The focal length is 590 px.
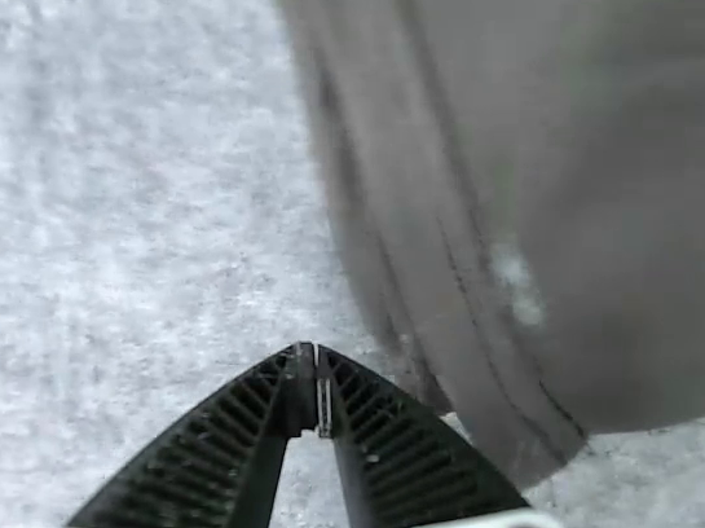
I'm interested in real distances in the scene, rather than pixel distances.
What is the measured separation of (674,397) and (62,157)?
0.478ft

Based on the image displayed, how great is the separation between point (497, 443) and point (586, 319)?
1.36 inches

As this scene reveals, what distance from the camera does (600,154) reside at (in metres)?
0.123

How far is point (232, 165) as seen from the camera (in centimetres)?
12.4

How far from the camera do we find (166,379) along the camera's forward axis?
0.453ft

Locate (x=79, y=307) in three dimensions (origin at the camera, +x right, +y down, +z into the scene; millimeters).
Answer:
(-63, 10, 134)

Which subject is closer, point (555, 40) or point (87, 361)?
point (555, 40)

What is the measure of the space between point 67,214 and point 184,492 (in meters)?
0.072

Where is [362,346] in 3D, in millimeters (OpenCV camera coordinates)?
(2, 19, 135)

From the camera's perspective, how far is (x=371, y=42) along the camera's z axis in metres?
0.118

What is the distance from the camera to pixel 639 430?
0.139 m

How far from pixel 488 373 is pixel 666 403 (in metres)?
0.042

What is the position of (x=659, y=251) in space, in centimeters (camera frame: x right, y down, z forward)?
(6.5, -0.3, 12.8)

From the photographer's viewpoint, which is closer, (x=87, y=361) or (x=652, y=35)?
(x=652, y=35)

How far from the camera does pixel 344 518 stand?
0.480 ft

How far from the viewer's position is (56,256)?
0.429 feet

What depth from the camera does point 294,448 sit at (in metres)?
0.142

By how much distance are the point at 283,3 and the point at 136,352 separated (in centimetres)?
8.3

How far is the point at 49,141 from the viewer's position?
0.124 m

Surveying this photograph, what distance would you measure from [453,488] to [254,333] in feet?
0.208
